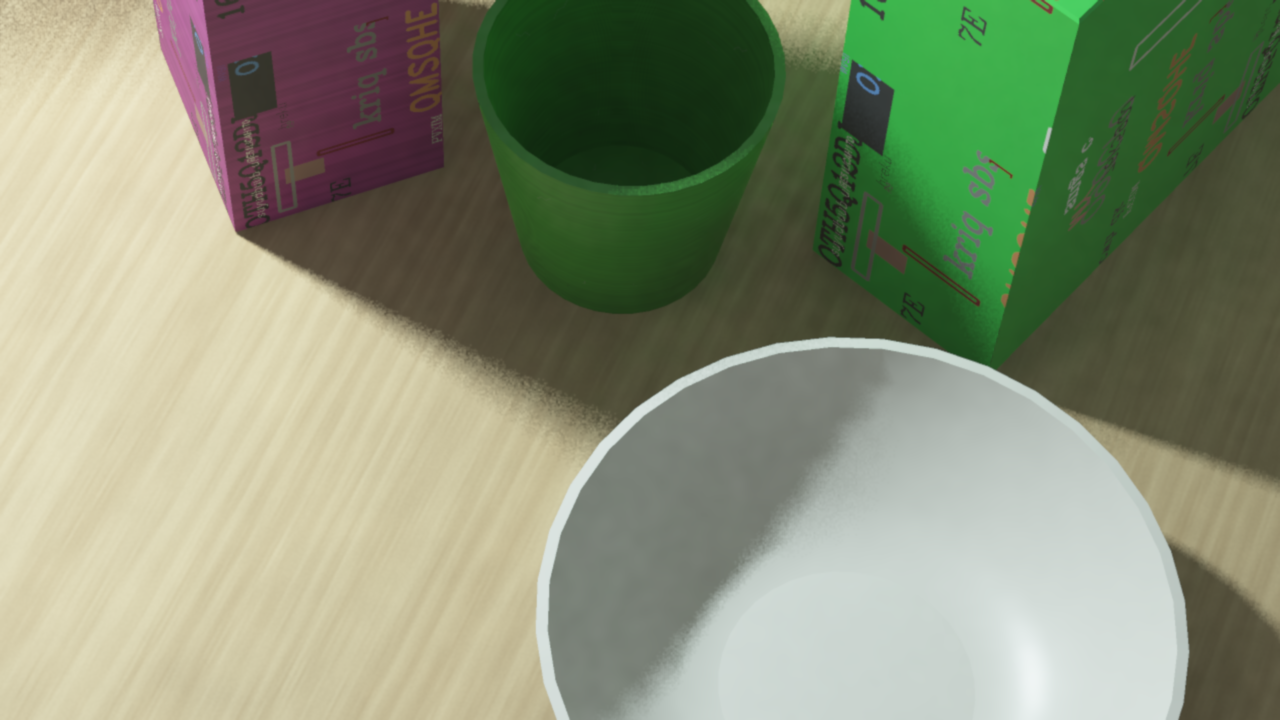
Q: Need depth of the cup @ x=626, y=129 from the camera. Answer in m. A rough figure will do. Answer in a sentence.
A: As far as I can tell, the cup @ x=626, y=129 is 0.90 metres from the camera.
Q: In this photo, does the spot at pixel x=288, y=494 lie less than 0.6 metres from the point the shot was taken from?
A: No
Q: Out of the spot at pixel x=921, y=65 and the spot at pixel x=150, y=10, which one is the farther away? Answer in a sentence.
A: Comparing the spot at pixel x=921, y=65 with the spot at pixel x=150, y=10, the object at greater depth is the spot at pixel x=150, y=10.
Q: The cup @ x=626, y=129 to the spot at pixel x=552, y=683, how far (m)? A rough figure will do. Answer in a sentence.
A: The straight-line distance between the cup @ x=626, y=129 and the spot at pixel x=552, y=683 is 0.20 metres.
